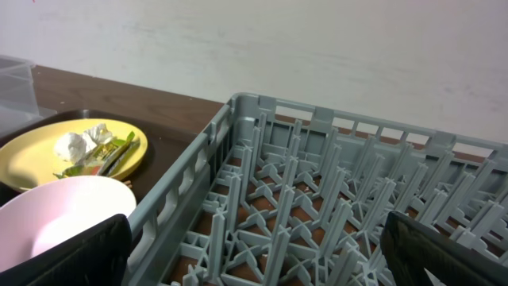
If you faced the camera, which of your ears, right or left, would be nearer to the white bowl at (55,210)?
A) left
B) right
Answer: B
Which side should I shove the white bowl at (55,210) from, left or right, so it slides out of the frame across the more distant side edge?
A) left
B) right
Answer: A
